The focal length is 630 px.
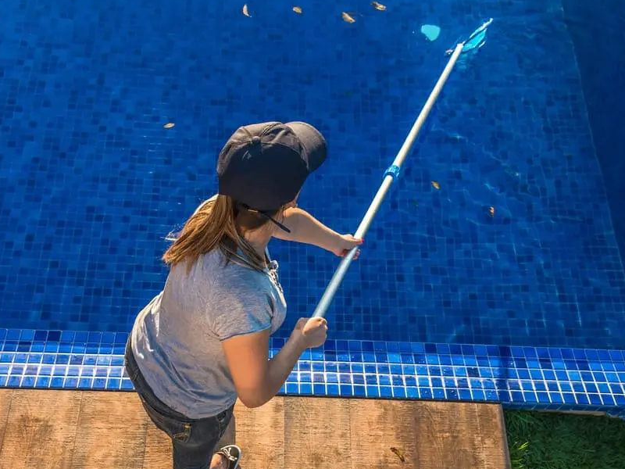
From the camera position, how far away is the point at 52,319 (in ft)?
14.1

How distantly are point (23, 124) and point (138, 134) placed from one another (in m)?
0.90

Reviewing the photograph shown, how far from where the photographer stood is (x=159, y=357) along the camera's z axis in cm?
217

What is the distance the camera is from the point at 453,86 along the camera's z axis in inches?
213

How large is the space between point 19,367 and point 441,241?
3.00 m

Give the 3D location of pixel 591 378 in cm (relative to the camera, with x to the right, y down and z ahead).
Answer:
(147, 76, 339)

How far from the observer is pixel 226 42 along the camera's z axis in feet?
18.0

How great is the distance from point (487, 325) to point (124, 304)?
2557mm

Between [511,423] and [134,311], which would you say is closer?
[511,423]

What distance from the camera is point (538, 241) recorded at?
4837mm

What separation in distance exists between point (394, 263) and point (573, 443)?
1742 millimetres

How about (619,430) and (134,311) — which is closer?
(619,430)

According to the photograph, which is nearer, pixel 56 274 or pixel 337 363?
pixel 337 363

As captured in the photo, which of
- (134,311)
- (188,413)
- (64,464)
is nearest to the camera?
(188,413)

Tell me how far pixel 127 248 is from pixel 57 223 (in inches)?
21.9

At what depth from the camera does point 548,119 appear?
17.5 ft

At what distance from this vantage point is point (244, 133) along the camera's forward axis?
1.77m

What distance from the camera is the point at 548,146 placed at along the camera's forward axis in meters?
5.22

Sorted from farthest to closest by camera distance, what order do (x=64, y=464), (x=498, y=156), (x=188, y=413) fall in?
(x=498, y=156), (x=64, y=464), (x=188, y=413)

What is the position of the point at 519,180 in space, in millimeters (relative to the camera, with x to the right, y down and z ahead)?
(1622, -420, 5059)

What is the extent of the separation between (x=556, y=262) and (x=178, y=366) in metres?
3.49

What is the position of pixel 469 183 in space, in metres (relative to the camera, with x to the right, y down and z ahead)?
(1.23, -0.40, 5.03)

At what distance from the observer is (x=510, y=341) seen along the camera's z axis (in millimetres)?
4495
